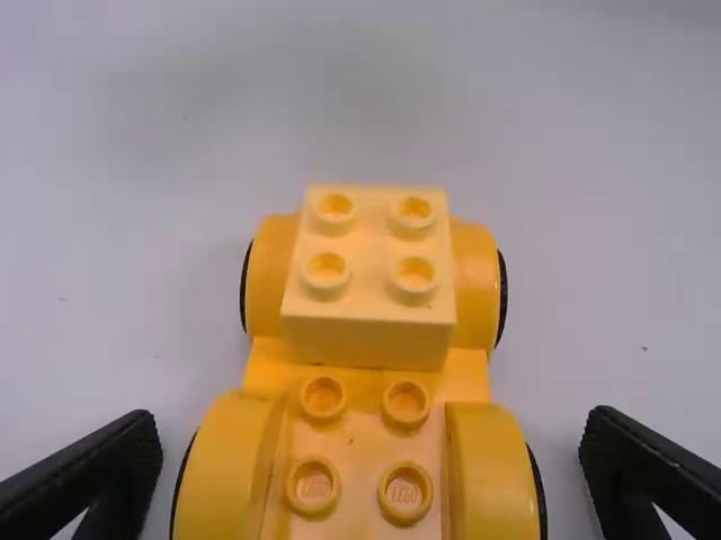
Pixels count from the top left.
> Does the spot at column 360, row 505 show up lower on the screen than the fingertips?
Yes.
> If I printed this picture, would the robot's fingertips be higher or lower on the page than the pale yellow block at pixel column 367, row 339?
Lower.
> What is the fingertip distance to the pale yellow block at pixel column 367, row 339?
24 millimetres.
